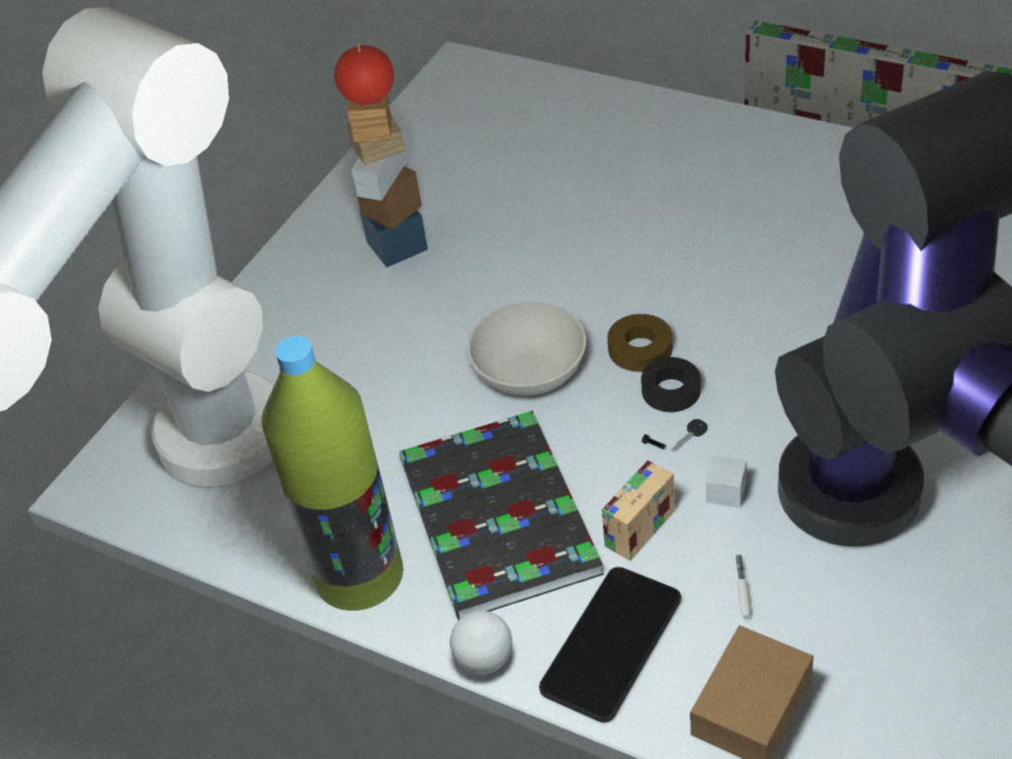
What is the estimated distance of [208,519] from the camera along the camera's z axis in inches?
58.78

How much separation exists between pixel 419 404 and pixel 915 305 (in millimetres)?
663

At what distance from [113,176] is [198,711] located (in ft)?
4.51

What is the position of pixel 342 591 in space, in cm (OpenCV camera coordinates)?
(-15.3, 19.8, 137.4)

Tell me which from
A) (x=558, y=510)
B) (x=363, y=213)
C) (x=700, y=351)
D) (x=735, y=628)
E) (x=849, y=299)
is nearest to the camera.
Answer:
(x=849, y=299)

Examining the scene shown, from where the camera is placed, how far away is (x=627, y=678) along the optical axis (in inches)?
51.42

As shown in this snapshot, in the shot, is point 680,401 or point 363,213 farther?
point 363,213

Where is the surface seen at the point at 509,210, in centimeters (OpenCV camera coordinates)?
(0.4, -20.4, 178.1)

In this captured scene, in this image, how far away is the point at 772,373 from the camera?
155.3cm

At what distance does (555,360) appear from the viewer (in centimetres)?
159.2

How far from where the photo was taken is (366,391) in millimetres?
1595

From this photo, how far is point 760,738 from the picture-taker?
1217 mm

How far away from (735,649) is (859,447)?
216 mm

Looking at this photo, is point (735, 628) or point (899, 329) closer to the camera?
point (899, 329)

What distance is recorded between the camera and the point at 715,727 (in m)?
1.24

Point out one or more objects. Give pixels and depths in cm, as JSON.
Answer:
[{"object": "phone", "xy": [610, 644], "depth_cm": 133.2}, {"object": "ball", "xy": [480, 642], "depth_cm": 129.6}]

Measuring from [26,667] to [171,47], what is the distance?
5.183 feet

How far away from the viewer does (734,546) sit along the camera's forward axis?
4.605 ft
